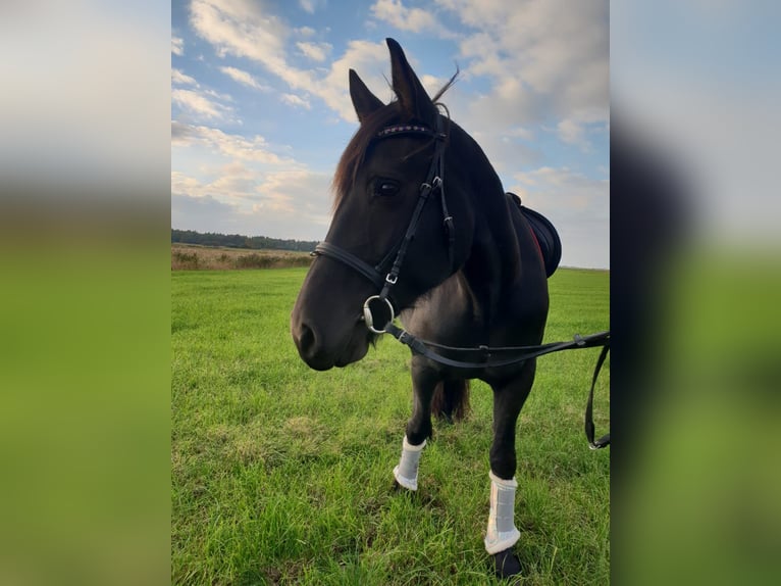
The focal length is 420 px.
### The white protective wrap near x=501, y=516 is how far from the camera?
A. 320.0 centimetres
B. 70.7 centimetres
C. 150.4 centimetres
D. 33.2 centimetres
C

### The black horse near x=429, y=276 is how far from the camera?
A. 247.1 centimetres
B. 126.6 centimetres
B

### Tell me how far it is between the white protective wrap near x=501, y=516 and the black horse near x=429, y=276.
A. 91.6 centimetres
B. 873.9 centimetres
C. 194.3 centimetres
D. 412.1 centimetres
A

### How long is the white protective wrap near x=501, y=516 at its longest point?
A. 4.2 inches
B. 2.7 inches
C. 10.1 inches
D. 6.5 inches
C

